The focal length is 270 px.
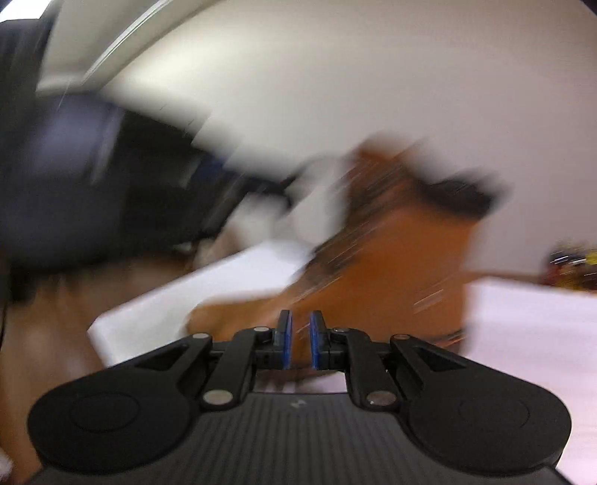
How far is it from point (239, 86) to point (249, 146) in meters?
0.535

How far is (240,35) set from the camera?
178.2 cm

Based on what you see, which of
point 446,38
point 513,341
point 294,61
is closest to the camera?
point 513,341

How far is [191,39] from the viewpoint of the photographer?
1.977m

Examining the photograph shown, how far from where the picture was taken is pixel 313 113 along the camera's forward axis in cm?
181.7

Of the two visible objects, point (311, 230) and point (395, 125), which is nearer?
point (395, 125)

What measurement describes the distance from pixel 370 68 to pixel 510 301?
5.778ft

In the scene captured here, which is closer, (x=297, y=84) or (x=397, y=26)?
(x=397, y=26)

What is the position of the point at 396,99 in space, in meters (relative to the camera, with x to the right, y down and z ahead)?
(0.629, -0.975, 1.532)

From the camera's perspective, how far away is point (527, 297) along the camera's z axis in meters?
0.319

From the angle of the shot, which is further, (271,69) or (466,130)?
(271,69)

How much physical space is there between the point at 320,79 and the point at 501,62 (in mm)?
1279

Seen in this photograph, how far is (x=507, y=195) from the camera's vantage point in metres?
1.408

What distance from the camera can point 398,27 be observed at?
130.4 cm

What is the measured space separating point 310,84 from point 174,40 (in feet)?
5.660

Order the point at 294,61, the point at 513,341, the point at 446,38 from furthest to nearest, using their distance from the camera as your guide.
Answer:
the point at 294,61 > the point at 446,38 > the point at 513,341

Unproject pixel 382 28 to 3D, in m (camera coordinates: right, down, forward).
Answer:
(0.552, -1.482, 1.354)

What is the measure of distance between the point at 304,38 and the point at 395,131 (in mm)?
973

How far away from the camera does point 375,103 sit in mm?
1604

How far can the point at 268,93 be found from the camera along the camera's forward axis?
6.228 feet

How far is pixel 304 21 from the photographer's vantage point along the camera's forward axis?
1540 mm

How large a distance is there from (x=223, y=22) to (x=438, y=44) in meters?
1.793

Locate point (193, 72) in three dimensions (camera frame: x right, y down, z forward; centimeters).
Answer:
(-100.8, -169.2, 210.9)
